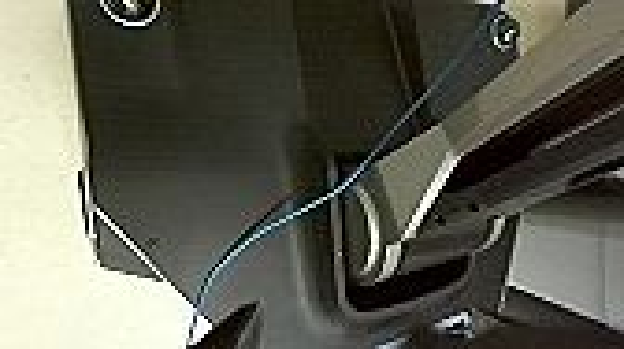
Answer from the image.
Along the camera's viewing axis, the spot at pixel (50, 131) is 0.544 meters out.
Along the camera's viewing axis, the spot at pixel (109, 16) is 0.322 meters out.
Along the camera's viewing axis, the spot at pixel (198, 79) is 0.354 meters out.
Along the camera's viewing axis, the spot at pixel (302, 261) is 0.364 meters out.
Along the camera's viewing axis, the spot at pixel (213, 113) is 0.355 meters out.
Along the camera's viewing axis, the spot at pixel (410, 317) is 0.423 meters out.
